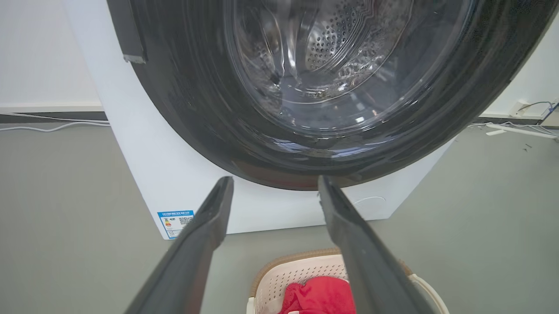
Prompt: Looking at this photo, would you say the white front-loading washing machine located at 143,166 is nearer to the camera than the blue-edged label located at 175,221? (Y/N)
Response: Y

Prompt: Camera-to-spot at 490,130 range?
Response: Roughly 99.4 cm

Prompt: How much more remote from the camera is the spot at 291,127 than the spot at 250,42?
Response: Roughly 6.4 cm

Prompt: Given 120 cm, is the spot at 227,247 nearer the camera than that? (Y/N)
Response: Y

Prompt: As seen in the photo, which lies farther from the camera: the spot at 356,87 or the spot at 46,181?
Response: The spot at 46,181

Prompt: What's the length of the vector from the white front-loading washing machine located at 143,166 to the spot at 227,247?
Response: Roughly 27.3 cm

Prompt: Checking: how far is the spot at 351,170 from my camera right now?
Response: Roughly 34.4 cm

